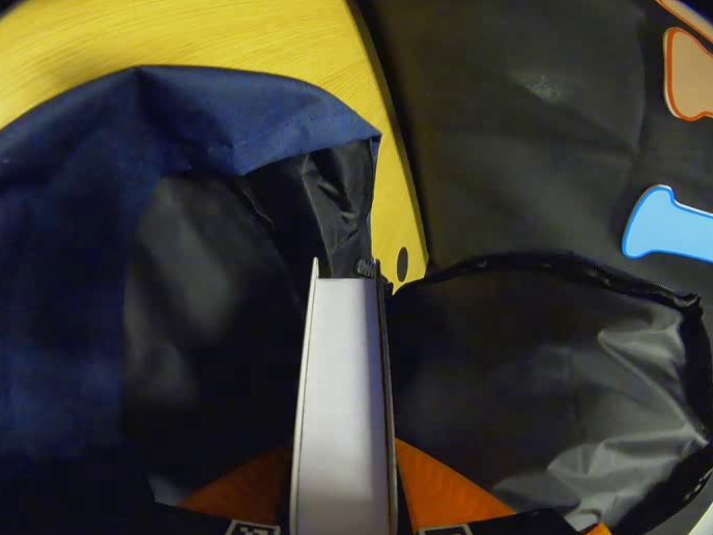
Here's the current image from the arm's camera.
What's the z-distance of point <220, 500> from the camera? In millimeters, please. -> 69 millimeters.
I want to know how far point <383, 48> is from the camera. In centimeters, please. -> 30.8 centimeters.
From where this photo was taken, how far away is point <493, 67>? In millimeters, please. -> 279 millimeters.
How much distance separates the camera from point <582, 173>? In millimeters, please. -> 343 millimeters.
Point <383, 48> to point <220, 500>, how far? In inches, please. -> 17.6 inches.
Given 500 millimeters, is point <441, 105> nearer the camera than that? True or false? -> True.
